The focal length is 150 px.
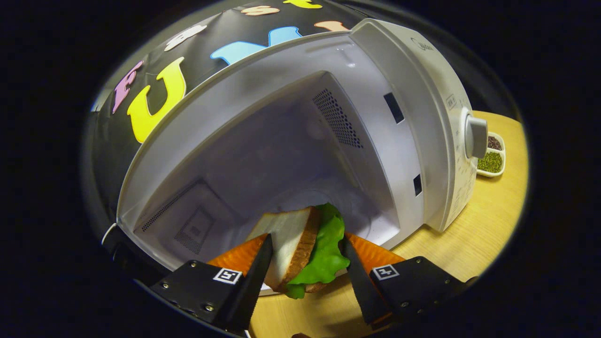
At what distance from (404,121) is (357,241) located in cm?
10.9

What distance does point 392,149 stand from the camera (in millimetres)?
89

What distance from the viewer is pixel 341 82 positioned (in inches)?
2.76

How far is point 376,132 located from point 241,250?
0.135 meters

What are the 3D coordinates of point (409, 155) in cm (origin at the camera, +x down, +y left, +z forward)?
(-1.4, -7.9, 9.1)

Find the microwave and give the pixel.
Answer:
(291, 141)

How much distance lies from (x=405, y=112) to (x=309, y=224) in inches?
4.81

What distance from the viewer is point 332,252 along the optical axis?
96mm

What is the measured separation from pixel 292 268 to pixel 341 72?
0.492 feet

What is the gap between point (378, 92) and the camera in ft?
0.239

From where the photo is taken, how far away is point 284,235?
0.120 metres

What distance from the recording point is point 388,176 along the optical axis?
0.318 feet

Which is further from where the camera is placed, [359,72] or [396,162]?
[396,162]

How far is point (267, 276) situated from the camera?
9.4 cm

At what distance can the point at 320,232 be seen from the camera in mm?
115

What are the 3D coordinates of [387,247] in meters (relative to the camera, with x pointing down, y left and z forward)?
(0.091, -0.091, 0.124)

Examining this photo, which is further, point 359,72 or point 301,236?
point 301,236

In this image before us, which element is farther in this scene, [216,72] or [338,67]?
[216,72]
